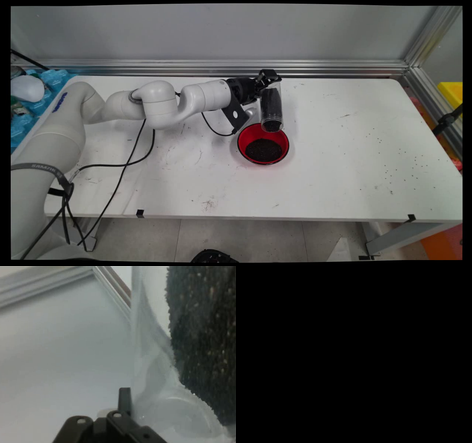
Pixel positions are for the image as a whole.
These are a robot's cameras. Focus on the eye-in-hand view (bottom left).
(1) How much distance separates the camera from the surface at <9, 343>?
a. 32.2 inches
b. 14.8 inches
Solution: a
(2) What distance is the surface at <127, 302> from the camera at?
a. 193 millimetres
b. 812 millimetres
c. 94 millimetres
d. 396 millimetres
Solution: b
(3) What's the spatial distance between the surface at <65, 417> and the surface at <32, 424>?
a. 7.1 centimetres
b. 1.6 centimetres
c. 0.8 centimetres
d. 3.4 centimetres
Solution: a
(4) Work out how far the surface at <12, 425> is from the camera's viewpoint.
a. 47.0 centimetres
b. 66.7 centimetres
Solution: b
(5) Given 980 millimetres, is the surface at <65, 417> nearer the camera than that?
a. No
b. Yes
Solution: b
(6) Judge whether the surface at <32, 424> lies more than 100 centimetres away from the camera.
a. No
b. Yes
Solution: a
